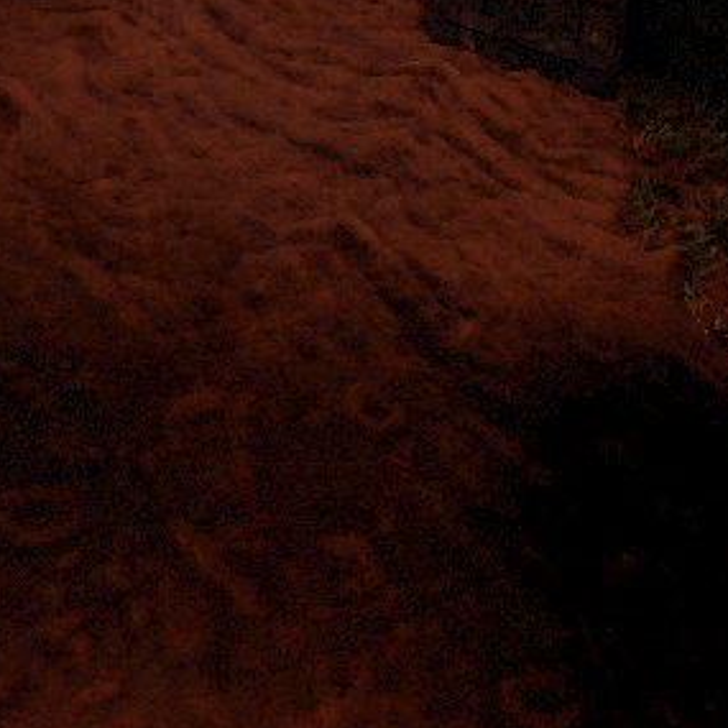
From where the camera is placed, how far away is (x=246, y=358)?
2709 mm

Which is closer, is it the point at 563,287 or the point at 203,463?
the point at 203,463

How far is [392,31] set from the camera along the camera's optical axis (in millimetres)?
4181

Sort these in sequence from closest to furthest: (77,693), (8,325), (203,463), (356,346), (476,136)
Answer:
(77,693) < (203,463) < (8,325) < (356,346) < (476,136)

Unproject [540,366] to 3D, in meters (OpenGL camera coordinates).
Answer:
(0.66, 0.00, -2.96)

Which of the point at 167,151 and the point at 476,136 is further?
the point at 476,136

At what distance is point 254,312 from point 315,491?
706 millimetres

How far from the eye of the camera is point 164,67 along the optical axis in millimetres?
3591

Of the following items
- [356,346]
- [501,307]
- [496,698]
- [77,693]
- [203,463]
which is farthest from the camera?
[501,307]

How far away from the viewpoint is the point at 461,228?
3306 millimetres

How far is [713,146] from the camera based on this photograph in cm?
400

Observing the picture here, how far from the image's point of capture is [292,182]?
3.28m

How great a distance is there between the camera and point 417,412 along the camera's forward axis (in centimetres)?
272

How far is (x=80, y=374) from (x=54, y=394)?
9 centimetres

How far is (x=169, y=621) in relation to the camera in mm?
2166

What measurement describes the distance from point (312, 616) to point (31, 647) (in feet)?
2.12

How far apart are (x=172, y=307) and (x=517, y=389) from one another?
1191 millimetres

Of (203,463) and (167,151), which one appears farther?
(167,151)

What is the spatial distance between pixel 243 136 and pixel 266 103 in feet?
0.94

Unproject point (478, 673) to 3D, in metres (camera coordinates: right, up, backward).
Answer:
(0.32, -0.81, -2.22)

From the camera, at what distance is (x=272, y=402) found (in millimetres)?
2639

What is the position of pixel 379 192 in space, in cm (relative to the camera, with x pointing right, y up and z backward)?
(8, 72, -337)

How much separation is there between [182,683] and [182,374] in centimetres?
92
